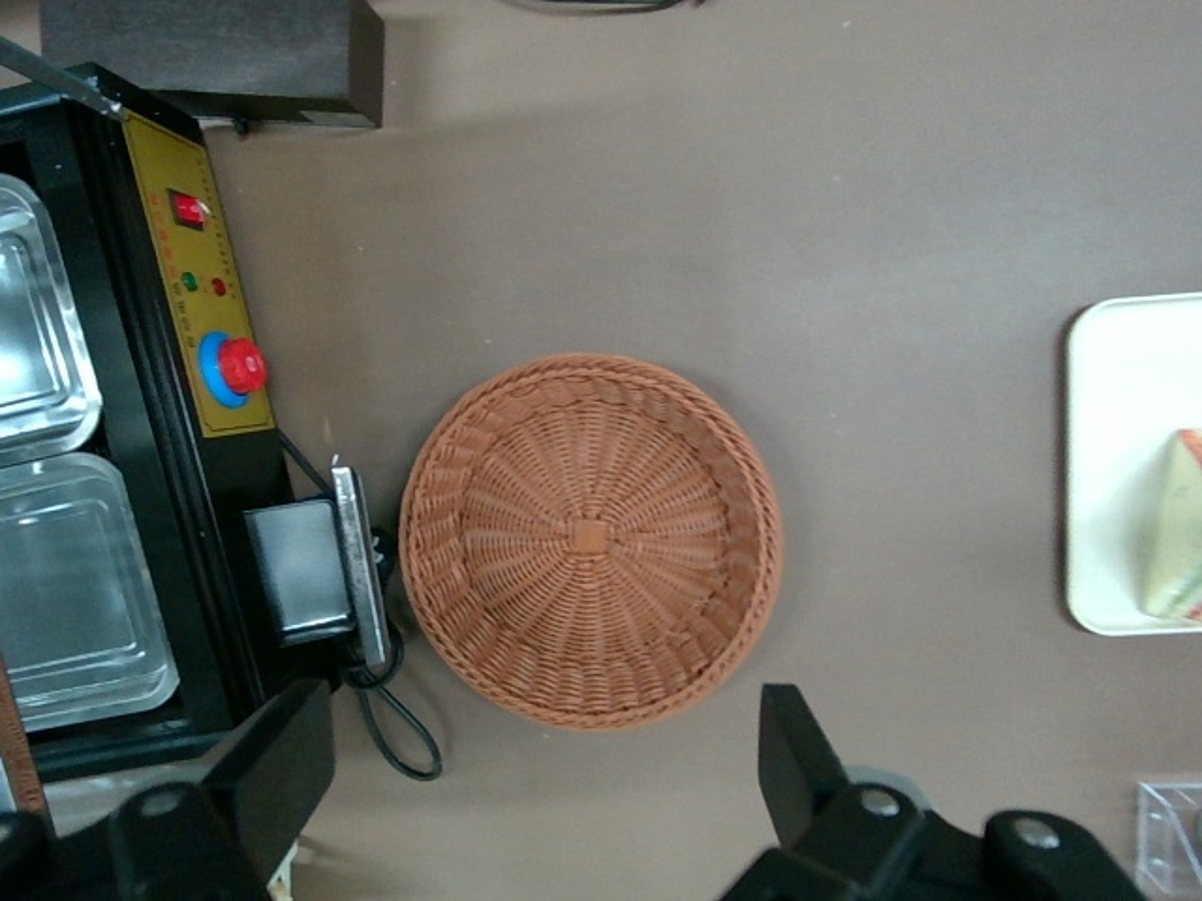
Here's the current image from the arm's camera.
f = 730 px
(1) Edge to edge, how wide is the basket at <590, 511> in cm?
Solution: Around 29.0 cm across.
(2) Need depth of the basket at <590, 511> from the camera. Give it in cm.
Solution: 59.0 cm from the camera.
